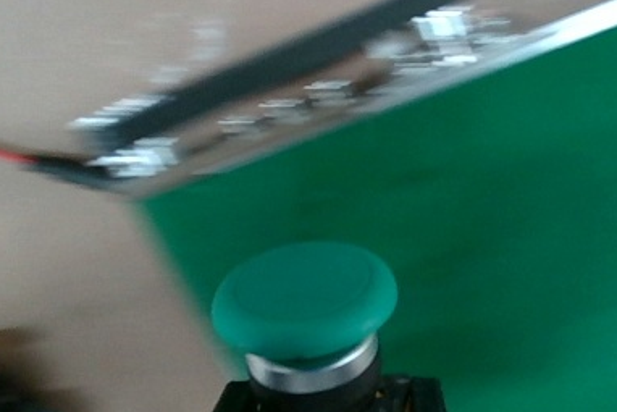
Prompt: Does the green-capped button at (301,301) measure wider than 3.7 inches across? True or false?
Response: false

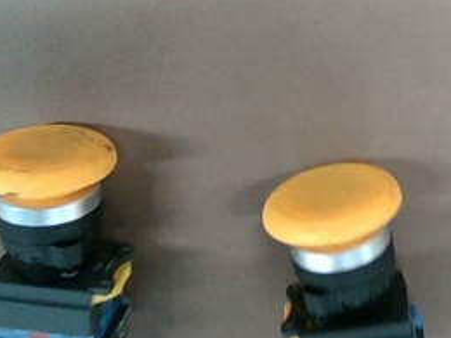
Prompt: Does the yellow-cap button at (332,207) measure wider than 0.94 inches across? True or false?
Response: true

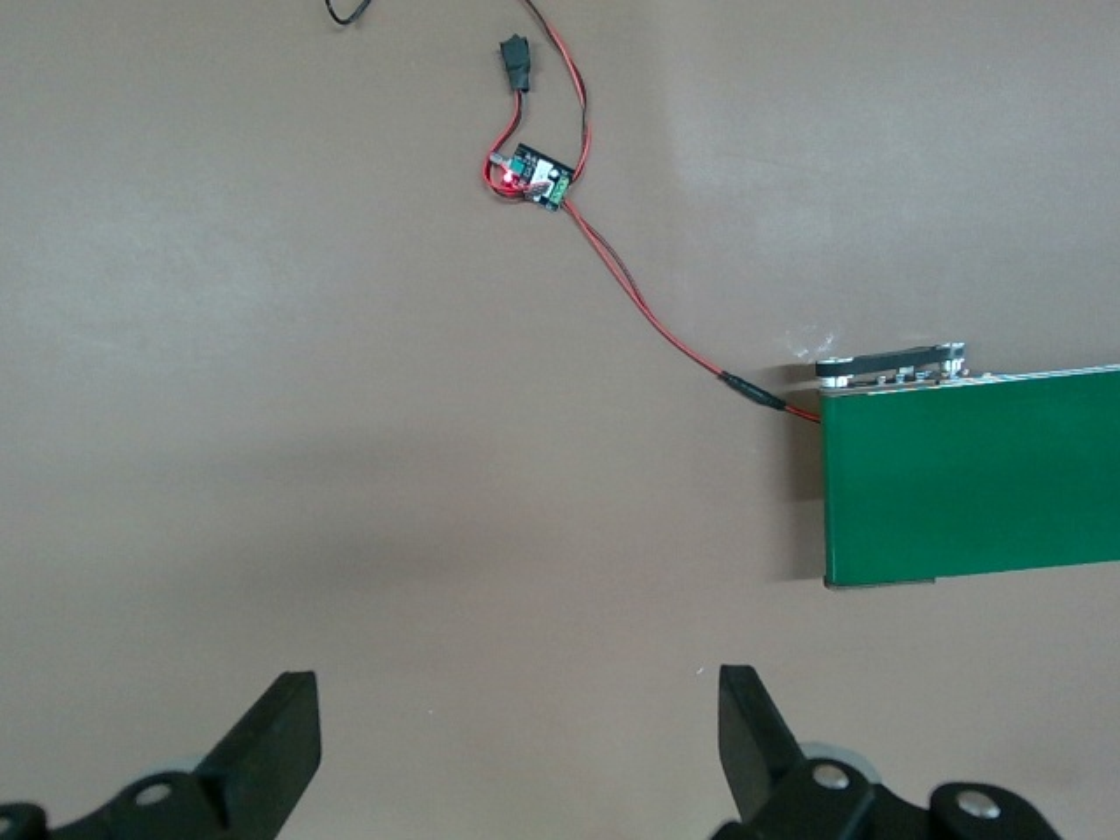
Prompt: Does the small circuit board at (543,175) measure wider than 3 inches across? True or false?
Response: false

